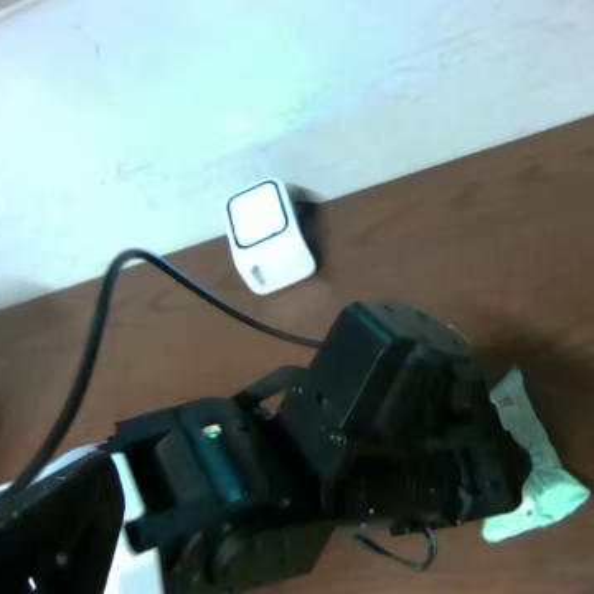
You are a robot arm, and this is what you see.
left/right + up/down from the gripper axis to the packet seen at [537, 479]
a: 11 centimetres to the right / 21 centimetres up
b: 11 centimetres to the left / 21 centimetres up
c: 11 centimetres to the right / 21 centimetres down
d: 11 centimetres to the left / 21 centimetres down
c: 11 centimetres to the right / 21 centimetres down
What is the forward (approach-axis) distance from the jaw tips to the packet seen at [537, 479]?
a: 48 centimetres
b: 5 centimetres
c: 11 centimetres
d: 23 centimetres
d: 23 centimetres
